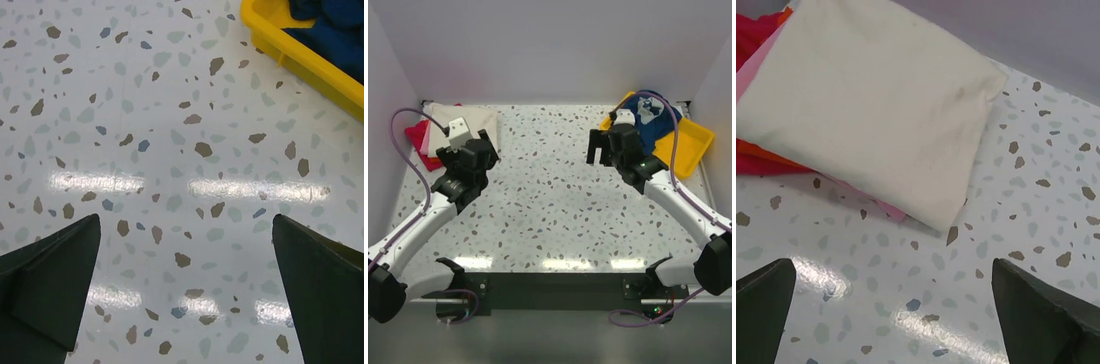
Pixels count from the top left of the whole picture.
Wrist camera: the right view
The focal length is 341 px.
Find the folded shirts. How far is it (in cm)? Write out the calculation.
Pixel: (871, 96)
Opposite edges: (762, 45), (978, 146)
Apparent size = sqrt((978 - 762)^2 + (146 - 45)^2) = 238 px
Physical size ≈ 25.4 cm
Distance = focal length * physical size / apparent size = 341 * 25.4 / 238 = 36.4 cm
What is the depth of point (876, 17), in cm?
35.9
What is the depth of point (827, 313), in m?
0.342
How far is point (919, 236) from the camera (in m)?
0.386
